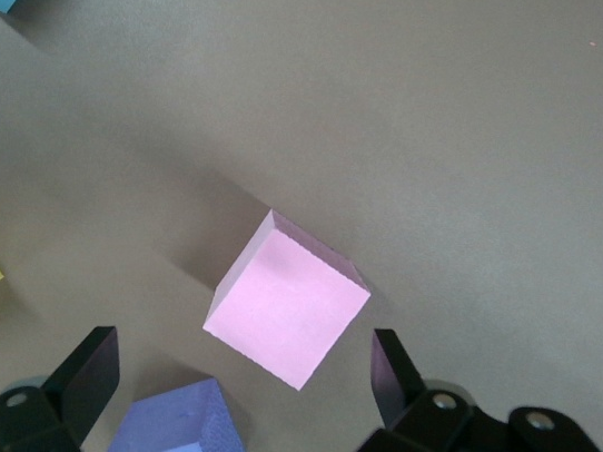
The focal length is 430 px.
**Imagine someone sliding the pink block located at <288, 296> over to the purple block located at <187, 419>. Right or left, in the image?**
left

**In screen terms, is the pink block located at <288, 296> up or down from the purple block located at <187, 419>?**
up

